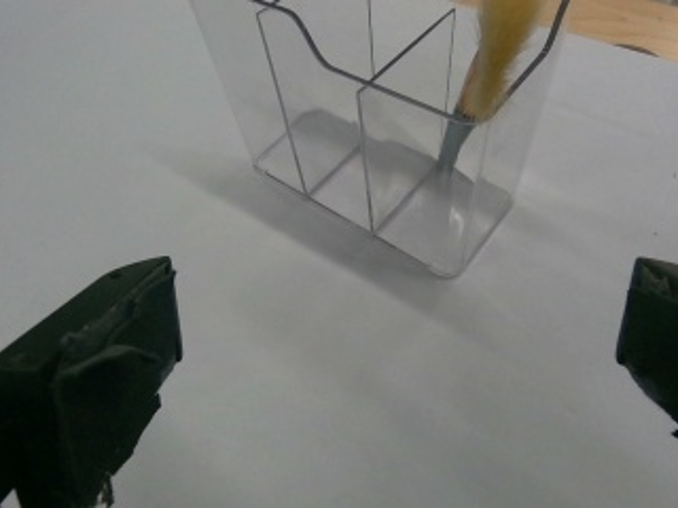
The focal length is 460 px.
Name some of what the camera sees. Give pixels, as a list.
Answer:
- brush (498, 53)

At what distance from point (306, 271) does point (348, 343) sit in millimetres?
40

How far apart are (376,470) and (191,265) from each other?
4.85 inches

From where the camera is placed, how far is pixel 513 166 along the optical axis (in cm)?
17.5

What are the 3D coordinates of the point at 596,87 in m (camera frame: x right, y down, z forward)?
(0.145, -0.094, 0.253)

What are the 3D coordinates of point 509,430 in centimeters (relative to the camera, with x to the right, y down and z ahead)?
(6.0, 6.2, 16.0)

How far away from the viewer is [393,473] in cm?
15.8

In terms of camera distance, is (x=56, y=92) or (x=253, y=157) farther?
(x=56, y=92)

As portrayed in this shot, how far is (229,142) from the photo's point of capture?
0.864 feet

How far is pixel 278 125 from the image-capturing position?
7.74 inches

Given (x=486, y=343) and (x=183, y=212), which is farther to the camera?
(x=183, y=212)

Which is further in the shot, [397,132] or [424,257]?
[424,257]

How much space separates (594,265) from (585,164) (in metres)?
0.060

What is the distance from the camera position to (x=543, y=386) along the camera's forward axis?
0.549 feet

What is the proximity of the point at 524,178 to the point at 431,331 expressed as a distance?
94 mm

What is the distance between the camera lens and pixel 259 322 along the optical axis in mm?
197

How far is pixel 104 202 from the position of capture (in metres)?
0.249

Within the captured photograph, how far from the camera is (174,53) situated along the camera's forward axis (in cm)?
32.3
